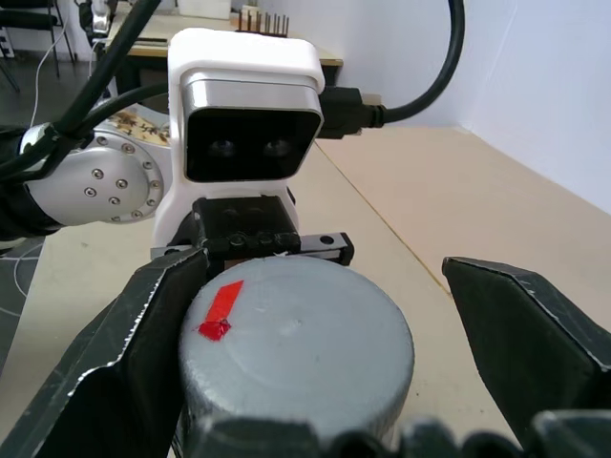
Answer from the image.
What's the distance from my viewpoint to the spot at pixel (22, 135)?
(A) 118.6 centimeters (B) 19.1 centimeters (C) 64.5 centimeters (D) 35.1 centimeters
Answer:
B
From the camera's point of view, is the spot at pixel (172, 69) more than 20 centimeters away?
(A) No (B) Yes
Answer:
A
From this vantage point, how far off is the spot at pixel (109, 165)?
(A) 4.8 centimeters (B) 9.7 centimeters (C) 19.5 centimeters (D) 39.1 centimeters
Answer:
C
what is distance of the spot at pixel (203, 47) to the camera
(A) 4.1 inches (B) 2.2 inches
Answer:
A
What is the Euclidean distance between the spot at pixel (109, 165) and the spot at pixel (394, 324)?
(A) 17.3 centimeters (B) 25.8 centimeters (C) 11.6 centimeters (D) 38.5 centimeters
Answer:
A
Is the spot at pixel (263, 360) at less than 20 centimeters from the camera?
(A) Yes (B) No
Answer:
A
